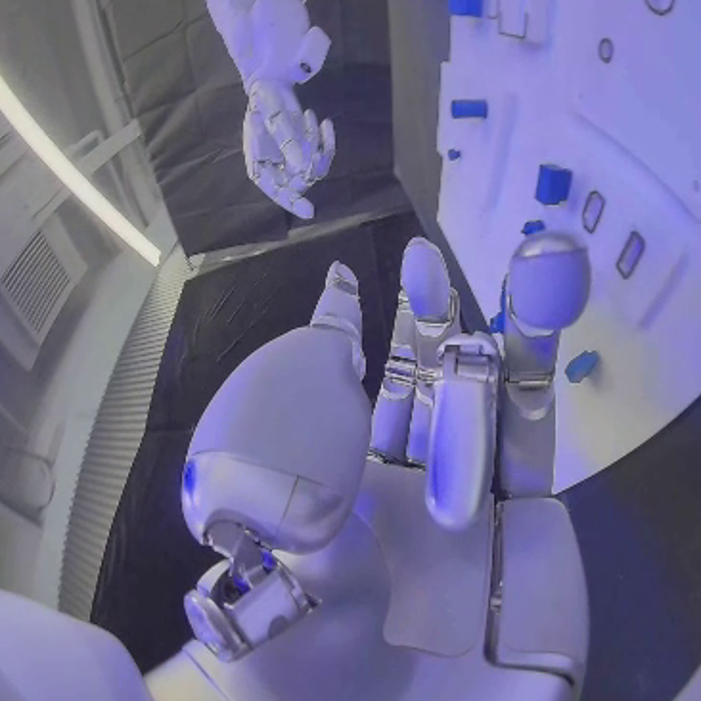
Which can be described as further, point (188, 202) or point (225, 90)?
point (188, 202)

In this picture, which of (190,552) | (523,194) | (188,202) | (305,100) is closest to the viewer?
(523,194)

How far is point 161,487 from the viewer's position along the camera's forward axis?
902 mm

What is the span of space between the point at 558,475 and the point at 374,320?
2.982ft

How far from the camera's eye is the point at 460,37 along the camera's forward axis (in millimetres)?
203

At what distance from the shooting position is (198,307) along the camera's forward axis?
4.438 feet

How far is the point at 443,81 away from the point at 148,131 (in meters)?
1.32

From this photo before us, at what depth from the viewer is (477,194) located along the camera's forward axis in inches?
10.45

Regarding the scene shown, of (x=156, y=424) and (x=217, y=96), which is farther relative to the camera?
(x=156, y=424)

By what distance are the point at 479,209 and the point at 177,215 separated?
1.51m

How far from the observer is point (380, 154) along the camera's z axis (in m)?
1.19

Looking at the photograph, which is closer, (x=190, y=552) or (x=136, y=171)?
(x=190, y=552)

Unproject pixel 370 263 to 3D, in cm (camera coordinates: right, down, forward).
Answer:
(9.7, -33.6, 121.8)

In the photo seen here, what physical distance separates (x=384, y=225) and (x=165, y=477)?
1.46 meters

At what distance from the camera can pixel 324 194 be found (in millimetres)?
1299

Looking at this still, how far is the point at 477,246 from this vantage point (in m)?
0.31

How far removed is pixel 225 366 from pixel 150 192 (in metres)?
2.73

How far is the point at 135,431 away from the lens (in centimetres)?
107.5

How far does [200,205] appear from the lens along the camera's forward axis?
116.6 centimetres

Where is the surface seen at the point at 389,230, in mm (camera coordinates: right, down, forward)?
(210, -510, 1314)

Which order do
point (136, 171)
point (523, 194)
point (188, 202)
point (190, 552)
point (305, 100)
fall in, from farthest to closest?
point (136, 171) > point (188, 202) > point (305, 100) > point (190, 552) > point (523, 194)

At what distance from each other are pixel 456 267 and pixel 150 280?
2.25 meters

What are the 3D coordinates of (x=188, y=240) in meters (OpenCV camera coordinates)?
(-0.956, -0.494, 1.297)
